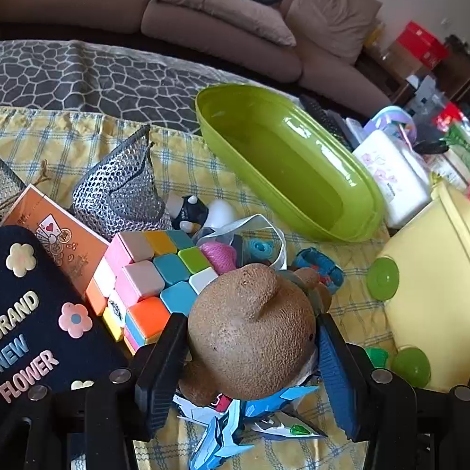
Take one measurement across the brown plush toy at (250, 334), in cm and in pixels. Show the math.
True size ≈ 4.7 cm
Edge pixels: (188, 333), (314, 336)
Size in the image = √((314 - 188)² + (336 - 333)²) = 126 px
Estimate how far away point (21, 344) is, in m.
0.12
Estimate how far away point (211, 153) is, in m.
0.34
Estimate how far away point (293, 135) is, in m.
0.43
